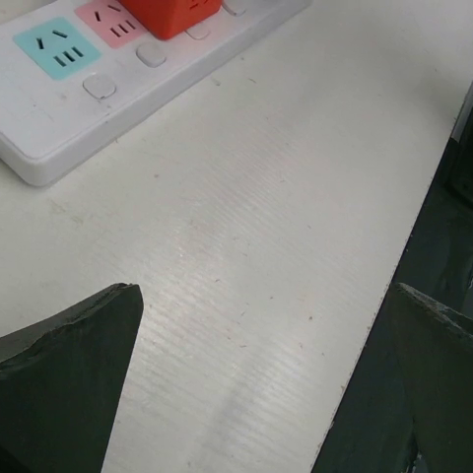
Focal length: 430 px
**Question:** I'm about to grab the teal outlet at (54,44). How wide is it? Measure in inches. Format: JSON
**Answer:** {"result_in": 1.4}

